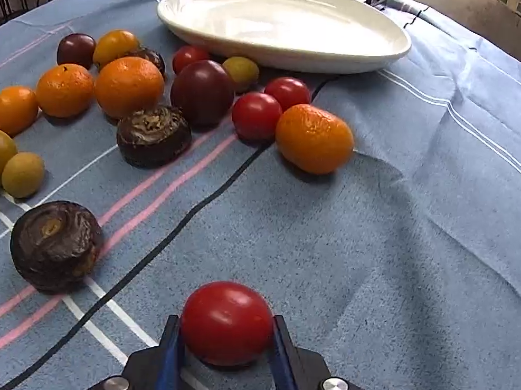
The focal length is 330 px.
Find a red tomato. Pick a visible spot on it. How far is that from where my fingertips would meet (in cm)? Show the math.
Where the fingertips would meet: pixel (230, 332), depth ≈ 12.9 cm
Red tomato: pixel (226, 320), depth ≈ 10.3 cm
Forward = object depth - fingertip depth = 10.3 - 12.9 = -2.6 cm
Right of the fingertips ≈ -0.2 cm
Down from the fingertips ≈ -1.1 cm
Straight-line distance = √(forward² + right² + down²) = √((-2.6)² + (-0.2)² + (-1.1)²) = 2.8 cm
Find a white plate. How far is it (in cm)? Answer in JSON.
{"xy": [287, 25], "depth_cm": 28.6}
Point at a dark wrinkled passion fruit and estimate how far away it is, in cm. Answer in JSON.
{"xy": [56, 242], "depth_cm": 12.1}
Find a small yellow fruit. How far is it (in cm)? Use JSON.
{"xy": [24, 173], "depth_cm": 14.9}
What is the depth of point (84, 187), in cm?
16.3
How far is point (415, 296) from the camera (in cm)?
13.0
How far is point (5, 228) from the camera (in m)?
0.144
